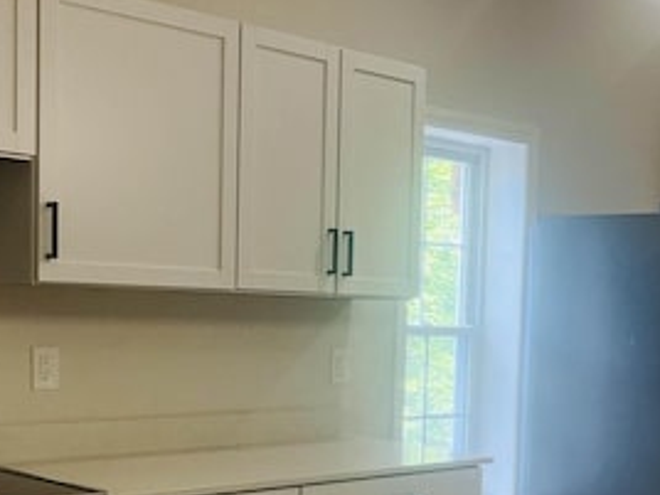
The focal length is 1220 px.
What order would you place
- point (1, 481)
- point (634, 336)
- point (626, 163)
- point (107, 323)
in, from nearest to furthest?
point (1, 481) → point (107, 323) → point (634, 336) → point (626, 163)

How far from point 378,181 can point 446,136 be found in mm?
762

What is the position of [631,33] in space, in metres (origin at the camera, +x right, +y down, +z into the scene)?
(1.20, -0.85, 4.88)

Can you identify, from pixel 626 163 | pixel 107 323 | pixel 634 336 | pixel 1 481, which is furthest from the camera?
pixel 626 163

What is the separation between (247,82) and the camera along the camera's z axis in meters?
3.31

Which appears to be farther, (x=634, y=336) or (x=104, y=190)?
(x=634, y=336)

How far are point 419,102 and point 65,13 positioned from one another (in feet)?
3.90

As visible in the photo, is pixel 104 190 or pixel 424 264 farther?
pixel 424 264

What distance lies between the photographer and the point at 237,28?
330cm

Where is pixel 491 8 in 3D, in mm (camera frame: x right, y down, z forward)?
(569, -831, 4357)

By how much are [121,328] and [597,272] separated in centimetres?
173

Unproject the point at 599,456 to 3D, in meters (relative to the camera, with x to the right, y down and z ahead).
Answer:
(0.94, 0.73, 4.17)

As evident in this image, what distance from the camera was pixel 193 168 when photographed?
3.18 meters

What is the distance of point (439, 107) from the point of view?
4132 mm

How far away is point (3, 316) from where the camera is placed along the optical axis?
3128 millimetres

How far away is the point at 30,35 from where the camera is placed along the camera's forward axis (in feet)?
9.45

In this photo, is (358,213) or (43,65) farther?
(358,213)

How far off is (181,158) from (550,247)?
170 centimetres

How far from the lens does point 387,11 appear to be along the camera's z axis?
159 inches

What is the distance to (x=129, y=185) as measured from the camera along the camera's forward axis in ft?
10.0

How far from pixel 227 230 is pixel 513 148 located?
157 centimetres

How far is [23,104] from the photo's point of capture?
9.37ft

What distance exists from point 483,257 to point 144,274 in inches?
69.0
